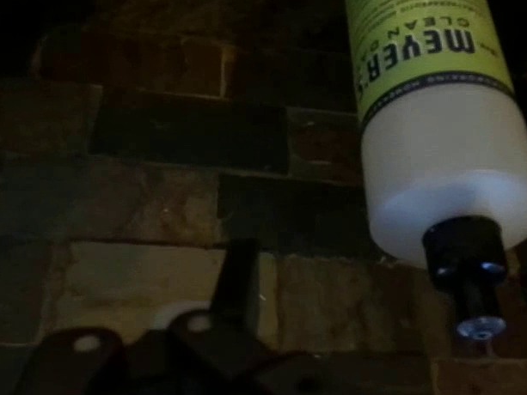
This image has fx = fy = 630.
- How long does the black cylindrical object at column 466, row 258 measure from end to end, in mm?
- approximately 40 mm
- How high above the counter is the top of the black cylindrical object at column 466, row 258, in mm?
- approximately 216 mm
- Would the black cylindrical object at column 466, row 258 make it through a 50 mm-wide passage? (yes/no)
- yes
